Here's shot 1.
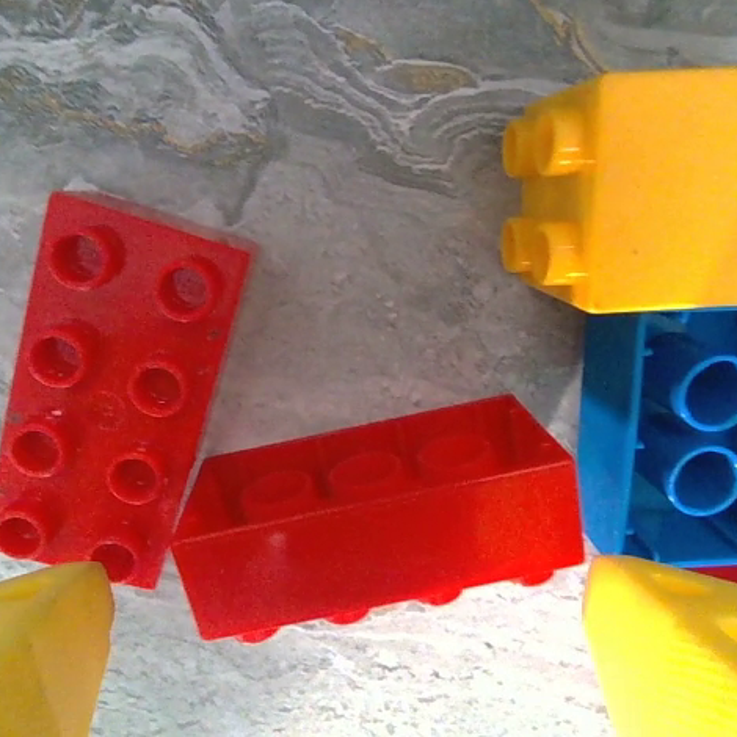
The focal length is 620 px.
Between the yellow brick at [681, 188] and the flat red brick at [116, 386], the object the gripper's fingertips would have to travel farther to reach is the yellow brick.
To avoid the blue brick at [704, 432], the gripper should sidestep left.
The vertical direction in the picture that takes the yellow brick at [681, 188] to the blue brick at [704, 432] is down.
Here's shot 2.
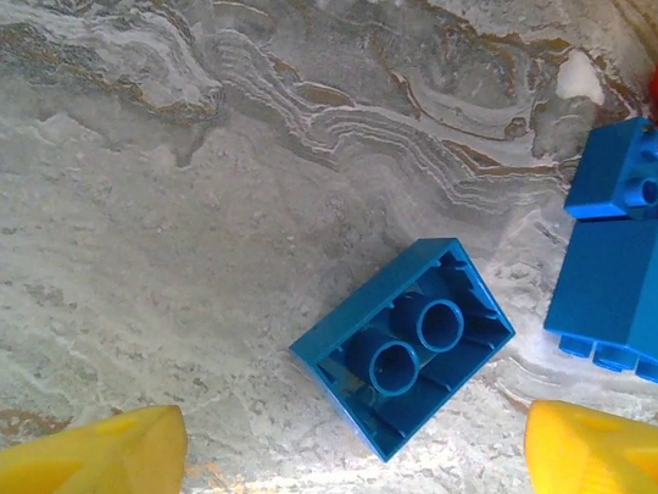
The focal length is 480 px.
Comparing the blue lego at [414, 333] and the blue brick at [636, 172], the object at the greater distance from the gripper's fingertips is the blue brick.
